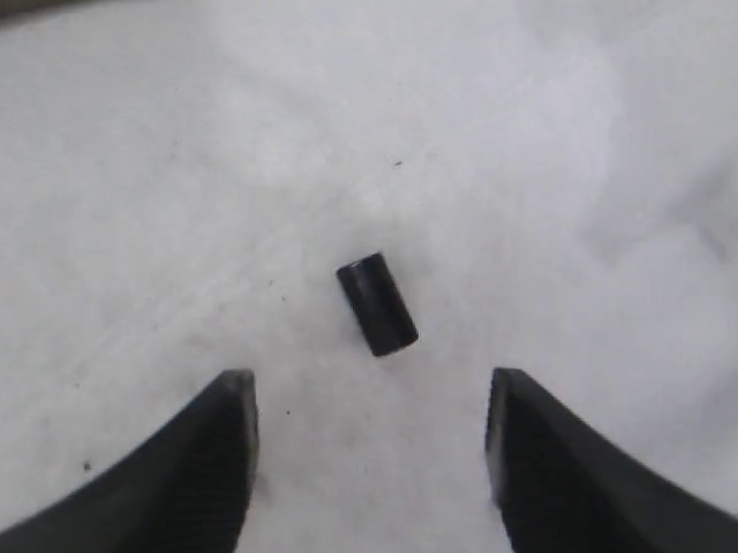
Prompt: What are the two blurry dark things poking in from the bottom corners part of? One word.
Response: gripper

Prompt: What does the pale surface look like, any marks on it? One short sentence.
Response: It's whitish-grey with small dark specks and some blurry grey shadowy patches.

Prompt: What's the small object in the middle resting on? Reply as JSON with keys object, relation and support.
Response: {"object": "small black cylinder", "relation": "on", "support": "pale surface"}

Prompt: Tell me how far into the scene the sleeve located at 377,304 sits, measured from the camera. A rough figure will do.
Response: 8 in.

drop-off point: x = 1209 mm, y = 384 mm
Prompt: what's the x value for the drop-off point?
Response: 1209 mm

